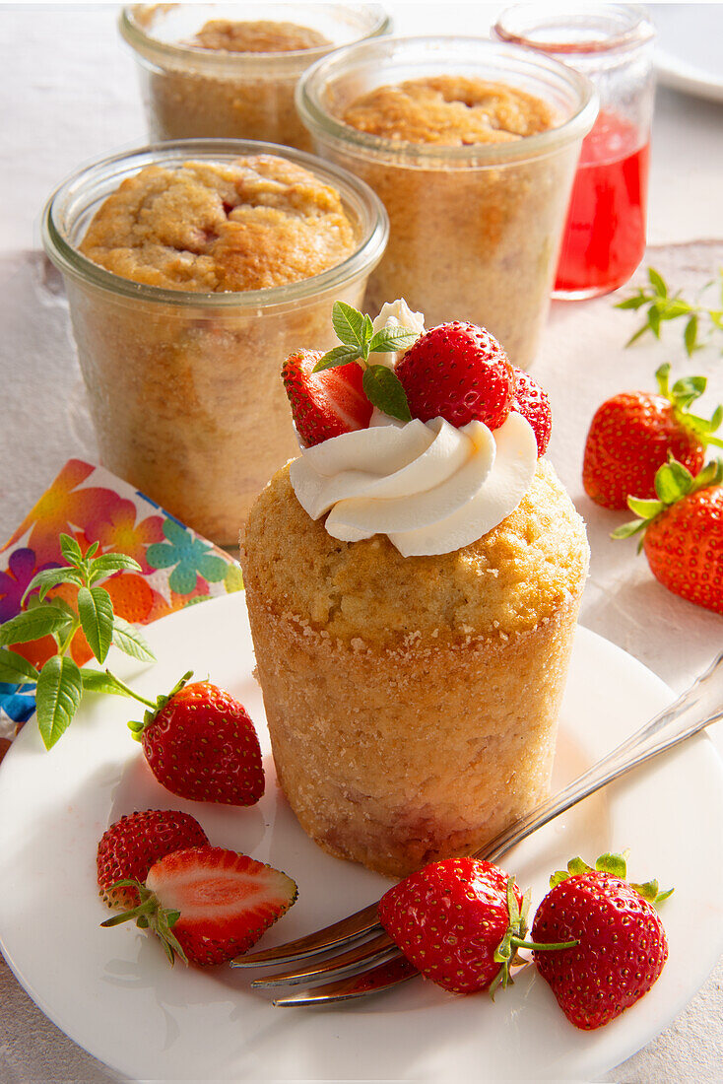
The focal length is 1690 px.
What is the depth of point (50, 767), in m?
0.402
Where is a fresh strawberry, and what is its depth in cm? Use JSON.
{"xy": [457, 923], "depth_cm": 34.8}
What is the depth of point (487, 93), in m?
0.566
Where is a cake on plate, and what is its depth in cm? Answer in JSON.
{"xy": [416, 597], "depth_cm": 36.0}
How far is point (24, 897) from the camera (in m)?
0.370
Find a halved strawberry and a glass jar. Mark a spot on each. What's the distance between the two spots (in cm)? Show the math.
Halved strawberry: pixel (209, 903), depth ≈ 36.3 cm
Glass jar: pixel (198, 348), depth ≈ 47.7 cm
Offset across the image ≈ 13.3 cm
Depth offset = 47.7 − 36.3 = 11.4 cm
Straight-line distance = √(offset across the image² + depth offset²) = √(13.3² + 11.4²) = 17.5 cm
